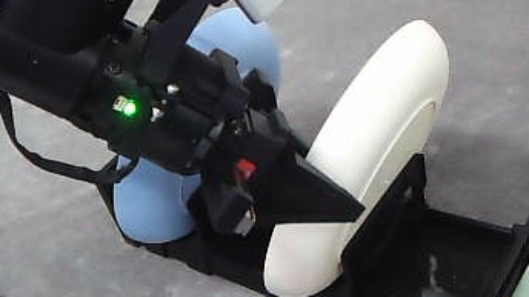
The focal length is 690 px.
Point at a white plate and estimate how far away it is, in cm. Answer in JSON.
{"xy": [380, 122], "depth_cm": 37.0}
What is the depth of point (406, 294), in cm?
48.0
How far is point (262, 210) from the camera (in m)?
0.387
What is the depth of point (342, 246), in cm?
42.3
